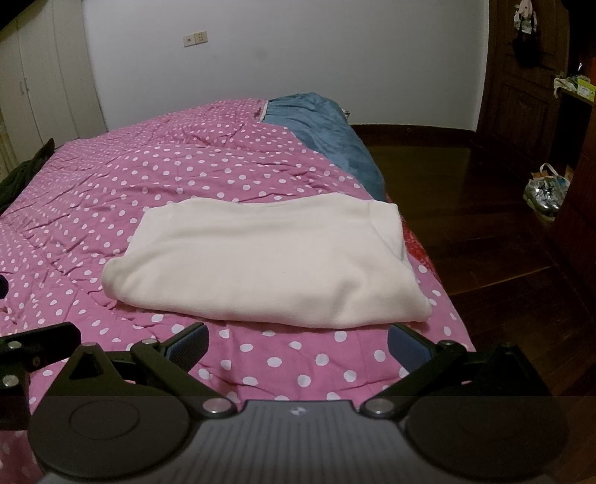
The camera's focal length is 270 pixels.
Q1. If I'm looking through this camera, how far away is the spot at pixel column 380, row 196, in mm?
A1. Looks like 502 millimetres.

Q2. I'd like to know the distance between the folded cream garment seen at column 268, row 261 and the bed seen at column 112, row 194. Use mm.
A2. About 295 millimetres.

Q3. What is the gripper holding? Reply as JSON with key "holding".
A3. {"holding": null}

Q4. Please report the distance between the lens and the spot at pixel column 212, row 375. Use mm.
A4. The spot at pixel column 212, row 375 sits about 165 millimetres away.

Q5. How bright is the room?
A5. Fairly dim indoor lighting

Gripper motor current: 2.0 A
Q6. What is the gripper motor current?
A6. 2.0 A

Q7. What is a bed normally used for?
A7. Sleeping or resting

